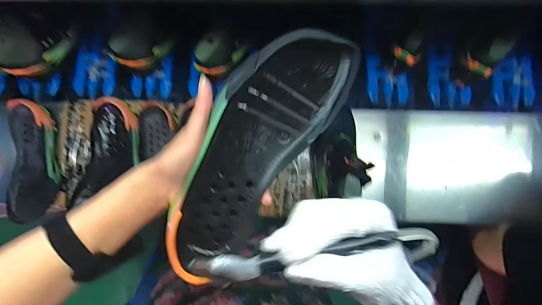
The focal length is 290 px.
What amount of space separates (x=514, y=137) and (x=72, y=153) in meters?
1.235

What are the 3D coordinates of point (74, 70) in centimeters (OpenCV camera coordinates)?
(-48.3, -20.2, 68.6)

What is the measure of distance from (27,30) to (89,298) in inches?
42.18

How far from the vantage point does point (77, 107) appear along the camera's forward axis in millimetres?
634

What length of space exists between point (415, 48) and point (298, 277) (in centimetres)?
58.3

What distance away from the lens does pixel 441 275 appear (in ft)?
2.774

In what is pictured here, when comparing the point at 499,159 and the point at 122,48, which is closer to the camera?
the point at 122,48

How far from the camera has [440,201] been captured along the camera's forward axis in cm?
121.6

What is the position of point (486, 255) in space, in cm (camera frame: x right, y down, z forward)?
(45.2, 21.8, 63.7)

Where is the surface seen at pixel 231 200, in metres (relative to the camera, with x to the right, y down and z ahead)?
(-0.042, 0.050, 0.303)

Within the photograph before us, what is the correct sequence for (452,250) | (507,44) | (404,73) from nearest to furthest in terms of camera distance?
(507,44) < (404,73) < (452,250)

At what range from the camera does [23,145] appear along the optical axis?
0.603 meters

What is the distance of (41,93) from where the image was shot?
672 mm

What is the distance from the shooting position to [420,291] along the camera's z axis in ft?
0.858

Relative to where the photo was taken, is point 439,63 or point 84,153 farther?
point 439,63

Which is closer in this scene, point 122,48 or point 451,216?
point 122,48

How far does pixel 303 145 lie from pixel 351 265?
122 mm

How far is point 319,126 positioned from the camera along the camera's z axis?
296 millimetres

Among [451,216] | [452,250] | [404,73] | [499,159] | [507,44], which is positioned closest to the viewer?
[507,44]

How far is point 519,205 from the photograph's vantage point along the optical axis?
3.059 feet

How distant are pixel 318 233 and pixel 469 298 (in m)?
0.669

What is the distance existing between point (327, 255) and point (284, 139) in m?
0.123

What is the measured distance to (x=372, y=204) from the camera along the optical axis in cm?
25.8
